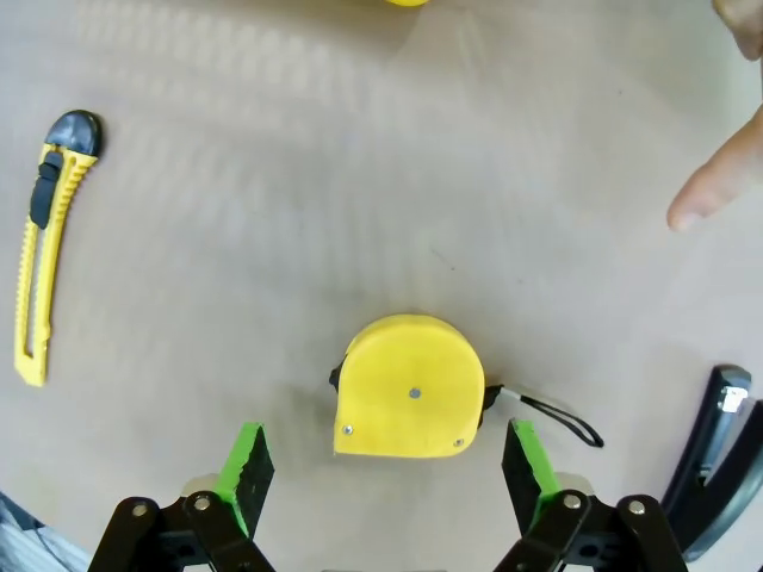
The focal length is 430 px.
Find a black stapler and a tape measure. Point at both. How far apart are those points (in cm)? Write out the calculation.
Black stapler: pixel (715, 458), depth ~ 18.0 cm
Tape measure: pixel (408, 386), depth ~ 16.4 cm
Offset in the image plane ~ 18.8 cm
Depth offset = 18.0 - 16.4 = 1.6 cm
Total distance = sqrt(offset in the image plane**2 + depth offset**2) = sqrt(18.8**2 + 1.6**2) = 18.9 cm
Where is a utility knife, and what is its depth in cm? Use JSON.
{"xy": [48, 238], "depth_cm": 16.3}
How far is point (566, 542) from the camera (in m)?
0.07
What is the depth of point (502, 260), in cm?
17.7
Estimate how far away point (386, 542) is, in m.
0.20
